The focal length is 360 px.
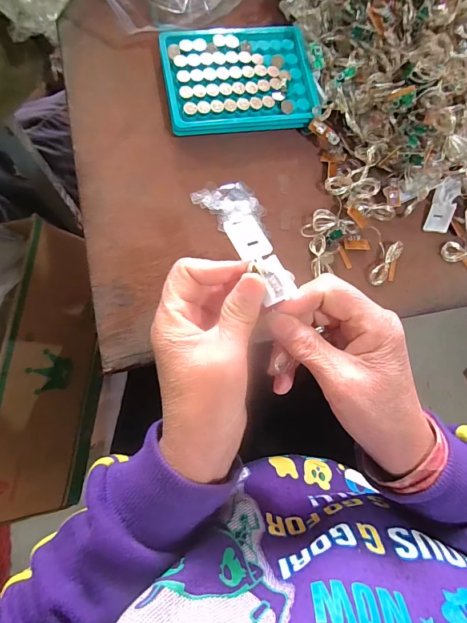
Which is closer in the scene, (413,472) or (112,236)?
(413,472)

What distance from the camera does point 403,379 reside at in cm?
19.9

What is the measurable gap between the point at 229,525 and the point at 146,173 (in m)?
0.277

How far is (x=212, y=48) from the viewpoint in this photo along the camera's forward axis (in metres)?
0.322

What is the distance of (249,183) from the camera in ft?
1.058

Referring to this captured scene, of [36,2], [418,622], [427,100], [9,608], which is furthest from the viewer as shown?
[36,2]

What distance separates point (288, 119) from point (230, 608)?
0.359 metres

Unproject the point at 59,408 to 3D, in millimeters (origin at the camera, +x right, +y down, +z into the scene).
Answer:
(-266, 147, 552)

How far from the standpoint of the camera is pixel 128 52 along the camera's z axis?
33.8 cm

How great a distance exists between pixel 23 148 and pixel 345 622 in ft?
2.059

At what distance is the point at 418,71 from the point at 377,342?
23.3 centimetres

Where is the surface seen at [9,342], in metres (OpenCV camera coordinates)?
(-0.302, 0.041, 0.490)

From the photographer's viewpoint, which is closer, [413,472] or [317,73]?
[413,472]

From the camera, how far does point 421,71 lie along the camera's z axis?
0.284 m

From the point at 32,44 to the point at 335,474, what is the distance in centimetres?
55.1

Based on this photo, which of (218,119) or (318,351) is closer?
(318,351)

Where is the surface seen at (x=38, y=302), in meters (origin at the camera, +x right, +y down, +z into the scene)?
(-0.282, -0.014, 0.524)

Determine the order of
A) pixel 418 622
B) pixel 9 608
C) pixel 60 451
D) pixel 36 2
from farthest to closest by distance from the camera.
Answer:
pixel 60 451 → pixel 36 2 → pixel 9 608 → pixel 418 622

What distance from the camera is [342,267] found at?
32.0 centimetres

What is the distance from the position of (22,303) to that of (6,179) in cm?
35.1

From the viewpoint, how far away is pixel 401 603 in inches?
7.31

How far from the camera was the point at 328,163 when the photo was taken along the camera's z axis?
0.331m

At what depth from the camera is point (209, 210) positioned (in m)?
0.314
